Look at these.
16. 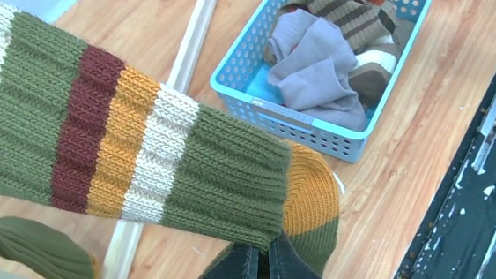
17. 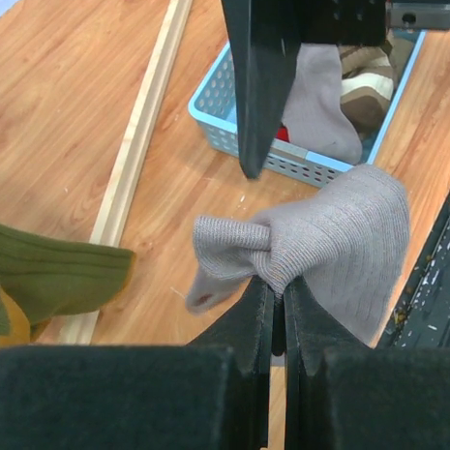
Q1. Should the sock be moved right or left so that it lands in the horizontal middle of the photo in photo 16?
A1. Right

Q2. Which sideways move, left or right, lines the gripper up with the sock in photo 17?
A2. Right

